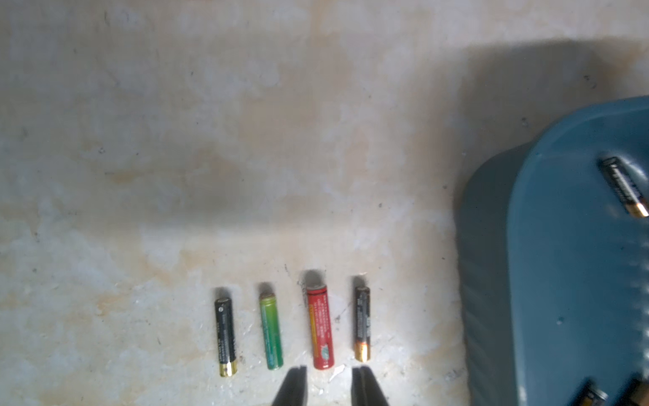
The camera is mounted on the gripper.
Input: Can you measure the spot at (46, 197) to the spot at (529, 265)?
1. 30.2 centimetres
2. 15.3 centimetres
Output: 1. 30.2 centimetres
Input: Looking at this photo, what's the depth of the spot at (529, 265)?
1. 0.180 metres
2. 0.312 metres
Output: 1. 0.180 metres
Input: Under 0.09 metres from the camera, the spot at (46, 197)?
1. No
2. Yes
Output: 1. No
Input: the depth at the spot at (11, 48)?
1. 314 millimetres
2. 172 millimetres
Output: 2. 172 millimetres
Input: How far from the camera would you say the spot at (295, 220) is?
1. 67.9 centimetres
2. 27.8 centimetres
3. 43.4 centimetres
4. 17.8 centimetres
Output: 4. 17.8 centimetres
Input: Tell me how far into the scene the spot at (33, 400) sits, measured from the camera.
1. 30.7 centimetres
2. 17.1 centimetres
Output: 2. 17.1 centimetres
